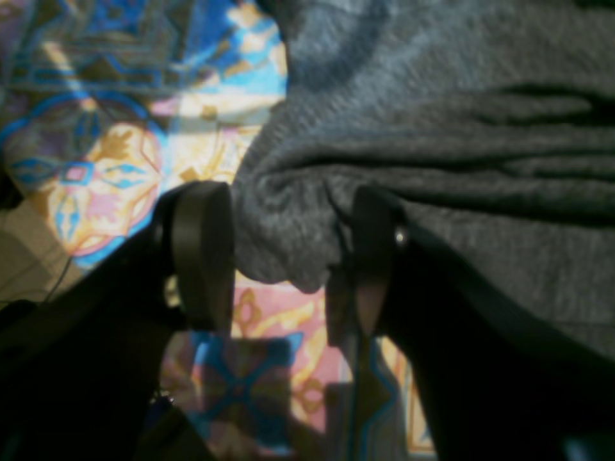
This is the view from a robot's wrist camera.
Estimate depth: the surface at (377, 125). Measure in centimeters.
15.6 cm
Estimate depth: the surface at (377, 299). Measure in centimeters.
9.8 cm
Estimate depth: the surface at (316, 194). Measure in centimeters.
13.6 cm
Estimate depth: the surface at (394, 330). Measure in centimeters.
9.8 cm
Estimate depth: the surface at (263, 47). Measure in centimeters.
17.1 cm
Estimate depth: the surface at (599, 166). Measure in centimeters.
15.3 cm
